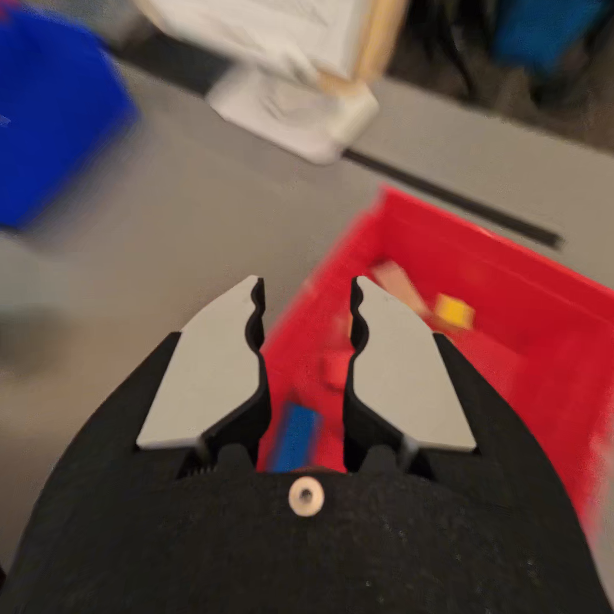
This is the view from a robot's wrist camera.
Operator: How far off is the spot at pixel (x=66, y=298) from whoever took this picture?
Robot: The spot at pixel (x=66, y=298) sits about 14.2 inches away.
Operator: What depth does the camera see the spot at pixel (x=553, y=536) at?
Robot: The camera is 1.9 inches from the spot at pixel (x=553, y=536).
Operator: What's the camera depth reading for the red bin at (x=520, y=365)?
Robot: I'd say 11.4 inches.
Operator: Please compare the spot at pixel (x=580, y=162) and the spot at pixel (x=439, y=316) and say which is nearer to the camera.
Robot: The nearer one is the spot at pixel (x=439, y=316).
